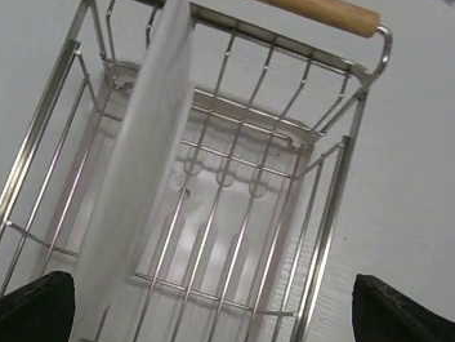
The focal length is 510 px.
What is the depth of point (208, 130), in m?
0.423
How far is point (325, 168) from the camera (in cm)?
44.3
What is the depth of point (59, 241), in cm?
39.2
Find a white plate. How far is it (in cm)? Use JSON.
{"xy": [128, 200], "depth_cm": 20.4}
